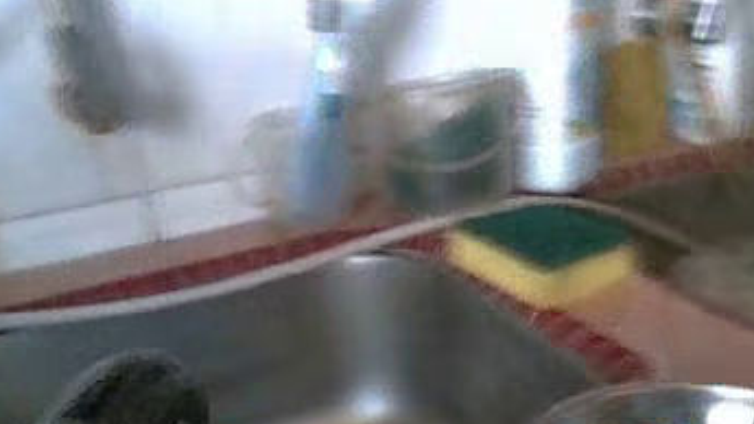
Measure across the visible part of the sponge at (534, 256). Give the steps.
Physical span ≈ 11.3 cm
Endpoints: (449, 256), (632, 256)
Apparent span = 632 − 449 = 183 px
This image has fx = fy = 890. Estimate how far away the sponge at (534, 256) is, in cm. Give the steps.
Depth = focal length × physical span ÷ apparent span = 890 × 11.3 ÷ 183 = 55.0 cm
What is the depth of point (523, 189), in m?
0.679
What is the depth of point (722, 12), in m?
0.711
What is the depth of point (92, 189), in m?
0.618
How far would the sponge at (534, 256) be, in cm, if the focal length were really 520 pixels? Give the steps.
Depth = focal length × physical span ÷ apparent span = 520 × 11.3 ÷ 183 = 32.1 cm
